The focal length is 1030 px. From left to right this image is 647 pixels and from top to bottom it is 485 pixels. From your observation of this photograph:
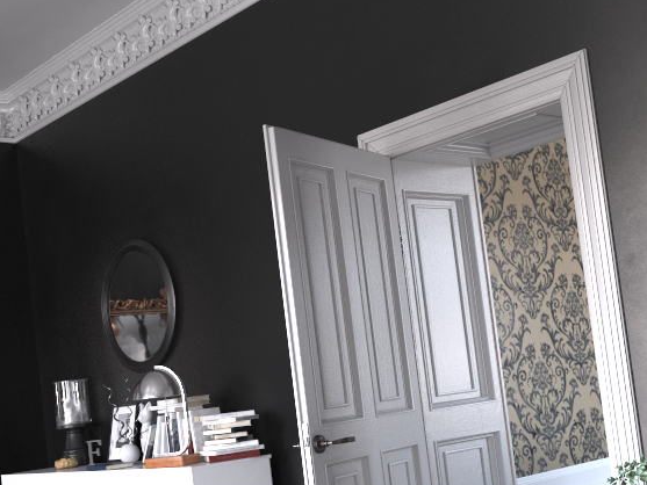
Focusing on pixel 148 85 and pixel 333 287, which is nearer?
pixel 333 287

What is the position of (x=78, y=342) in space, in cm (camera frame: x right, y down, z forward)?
(-186, 76, 772)

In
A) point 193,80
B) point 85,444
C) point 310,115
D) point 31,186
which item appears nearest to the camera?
point 310,115

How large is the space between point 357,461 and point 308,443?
41 centimetres

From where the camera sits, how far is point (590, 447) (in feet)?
29.8

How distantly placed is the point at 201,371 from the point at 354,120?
2.02 meters

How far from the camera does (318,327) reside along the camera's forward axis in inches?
178

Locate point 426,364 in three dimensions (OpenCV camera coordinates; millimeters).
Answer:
(537, 637, 5337)

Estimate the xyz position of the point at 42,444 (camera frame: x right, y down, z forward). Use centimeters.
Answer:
(-225, 162, 808)

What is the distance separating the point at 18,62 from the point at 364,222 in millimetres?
3848

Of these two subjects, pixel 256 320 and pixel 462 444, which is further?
pixel 256 320

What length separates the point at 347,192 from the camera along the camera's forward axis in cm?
492

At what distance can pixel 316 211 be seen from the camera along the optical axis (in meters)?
4.69

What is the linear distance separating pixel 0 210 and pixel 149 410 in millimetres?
2664

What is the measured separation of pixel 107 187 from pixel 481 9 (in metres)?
3.43

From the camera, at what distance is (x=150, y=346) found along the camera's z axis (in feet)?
22.8

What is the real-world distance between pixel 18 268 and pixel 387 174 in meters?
4.09

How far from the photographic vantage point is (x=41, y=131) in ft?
26.7

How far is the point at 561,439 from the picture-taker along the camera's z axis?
8.81 m

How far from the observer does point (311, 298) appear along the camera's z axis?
14.9ft

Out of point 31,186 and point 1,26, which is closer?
point 1,26

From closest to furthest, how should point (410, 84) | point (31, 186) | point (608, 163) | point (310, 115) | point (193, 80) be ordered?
1. point (608, 163)
2. point (410, 84)
3. point (310, 115)
4. point (193, 80)
5. point (31, 186)

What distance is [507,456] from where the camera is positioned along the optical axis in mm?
5614
